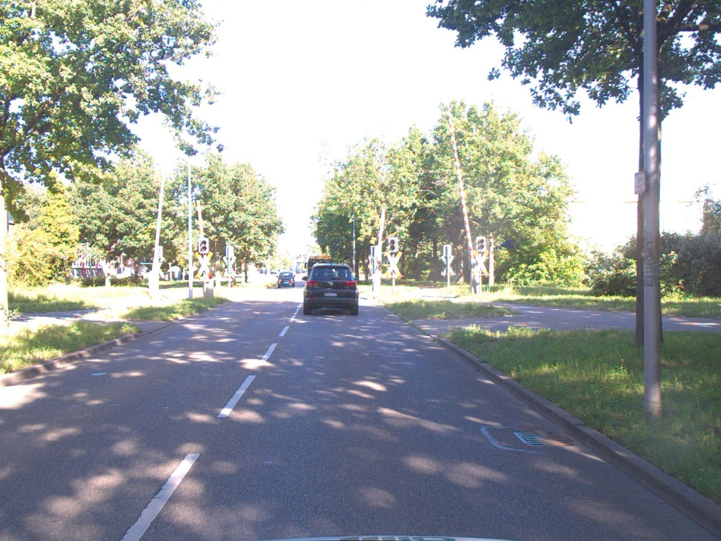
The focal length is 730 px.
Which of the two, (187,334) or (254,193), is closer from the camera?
(187,334)

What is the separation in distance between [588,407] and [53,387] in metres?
7.08

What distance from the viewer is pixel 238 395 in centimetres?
883

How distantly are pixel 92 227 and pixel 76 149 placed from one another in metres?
39.0

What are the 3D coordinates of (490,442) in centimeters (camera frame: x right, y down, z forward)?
(119, 150, 668)

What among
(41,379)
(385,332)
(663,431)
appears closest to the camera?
(663,431)

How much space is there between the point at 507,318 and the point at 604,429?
49.5 feet

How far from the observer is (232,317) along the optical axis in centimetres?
2386

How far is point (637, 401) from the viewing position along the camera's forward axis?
7.60 meters

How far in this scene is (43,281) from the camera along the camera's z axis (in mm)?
46768

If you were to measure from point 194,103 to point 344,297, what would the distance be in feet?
25.2

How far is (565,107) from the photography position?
1205 centimetres

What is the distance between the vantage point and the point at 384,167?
58.4 meters

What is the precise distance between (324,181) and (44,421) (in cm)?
5022

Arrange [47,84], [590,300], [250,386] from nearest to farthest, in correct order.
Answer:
[250,386] < [47,84] < [590,300]

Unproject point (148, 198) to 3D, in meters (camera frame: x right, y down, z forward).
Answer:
(-16.62, -5.38, 57.02)

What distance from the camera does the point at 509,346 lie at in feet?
42.0

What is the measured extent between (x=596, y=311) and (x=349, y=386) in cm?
1594

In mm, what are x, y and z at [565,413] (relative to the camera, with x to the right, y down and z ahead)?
(2128, 1409, 7562)

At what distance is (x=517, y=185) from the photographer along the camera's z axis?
157 ft

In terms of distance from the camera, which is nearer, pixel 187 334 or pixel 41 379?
pixel 41 379

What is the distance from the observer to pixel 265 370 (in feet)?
36.6

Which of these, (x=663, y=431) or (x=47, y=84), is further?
(x=47, y=84)
